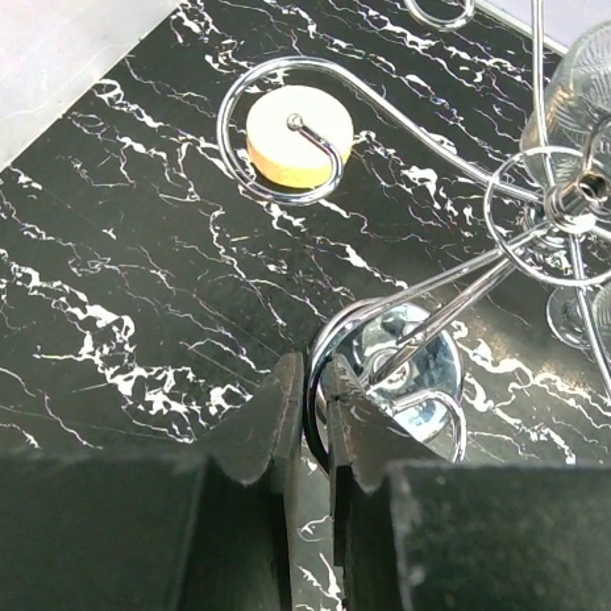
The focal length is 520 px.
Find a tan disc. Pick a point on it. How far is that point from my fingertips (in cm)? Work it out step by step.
Where the fingertips would meet: pixel (313, 366), depth ≈ 14.9 cm
Tan disc: pixel (285, 157), depth ≈ 51.1 cm
Forward = object depth - fingertip depth = 51.1 - 14.9 = 36.2 cm
Right of the fingertips ≈ -3.3 cm
Down from the fingertips ≈ -16.1 cm
Total distance = √(forward² + right² + down²) = √(36.2² + (-3.3)² + (-16.1)²) = 39.8 cm
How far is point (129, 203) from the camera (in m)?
0.520
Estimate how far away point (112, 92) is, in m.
0.559
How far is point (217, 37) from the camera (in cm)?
59.6
